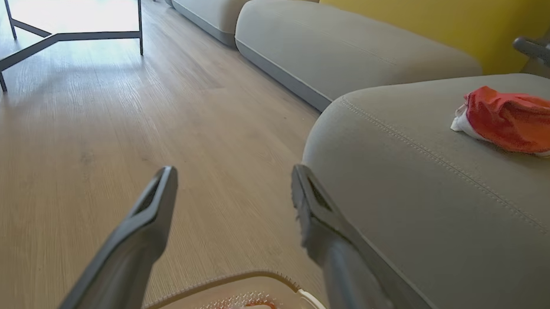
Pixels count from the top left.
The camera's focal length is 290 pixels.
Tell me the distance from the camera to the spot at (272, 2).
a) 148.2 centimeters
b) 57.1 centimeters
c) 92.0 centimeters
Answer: a
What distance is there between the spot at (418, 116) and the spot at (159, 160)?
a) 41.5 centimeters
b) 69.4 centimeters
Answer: b
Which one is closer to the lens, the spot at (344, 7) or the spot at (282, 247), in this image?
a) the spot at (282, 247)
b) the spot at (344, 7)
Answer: a
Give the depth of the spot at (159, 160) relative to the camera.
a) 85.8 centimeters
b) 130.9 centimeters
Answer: a
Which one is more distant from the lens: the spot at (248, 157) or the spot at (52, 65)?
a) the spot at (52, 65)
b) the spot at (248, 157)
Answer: a
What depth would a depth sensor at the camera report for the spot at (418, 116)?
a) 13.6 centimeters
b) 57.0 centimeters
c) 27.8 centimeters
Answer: b
